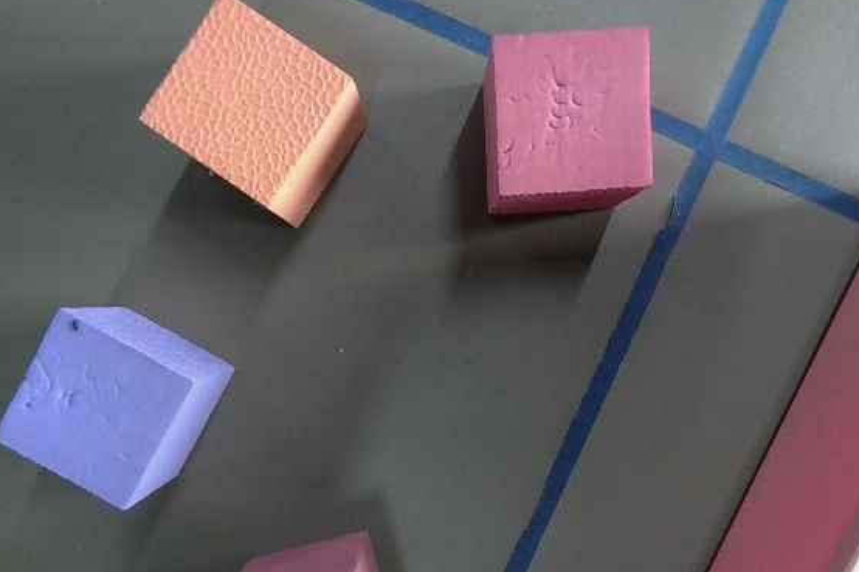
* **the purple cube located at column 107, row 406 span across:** 3.0 inches
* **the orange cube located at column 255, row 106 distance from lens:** 10.8 inches
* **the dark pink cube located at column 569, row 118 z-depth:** 10.9 inches
